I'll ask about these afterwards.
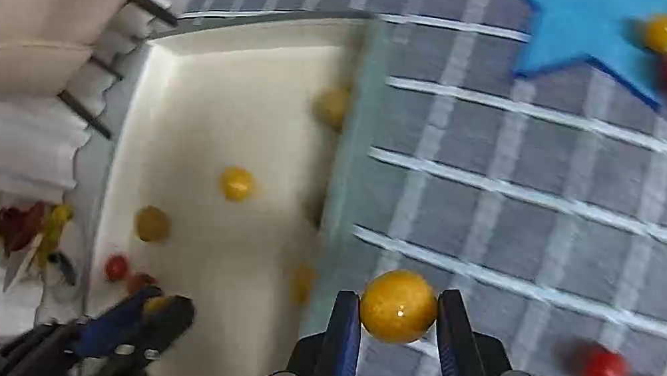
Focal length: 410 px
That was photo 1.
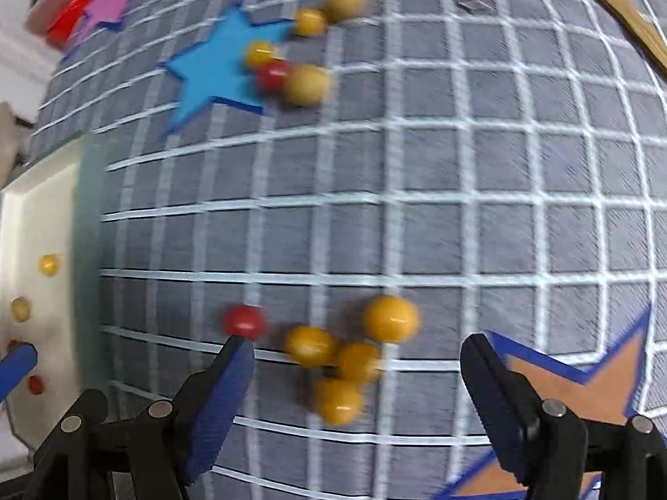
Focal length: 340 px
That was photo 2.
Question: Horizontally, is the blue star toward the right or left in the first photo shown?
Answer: Right

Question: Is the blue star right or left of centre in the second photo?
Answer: Left

